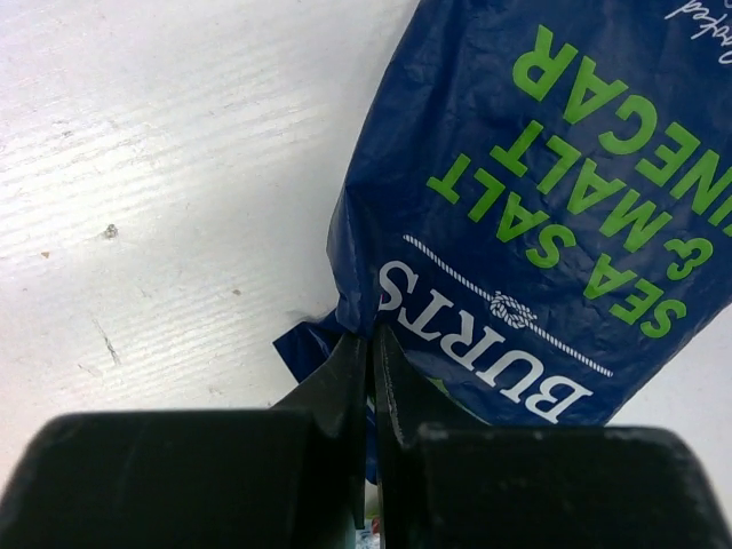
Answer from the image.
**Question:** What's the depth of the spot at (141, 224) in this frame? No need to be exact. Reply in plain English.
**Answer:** 5 in, roughly.

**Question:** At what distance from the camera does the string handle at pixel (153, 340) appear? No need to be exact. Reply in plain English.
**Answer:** I can't answer that: there isn't a string handle in the photo.

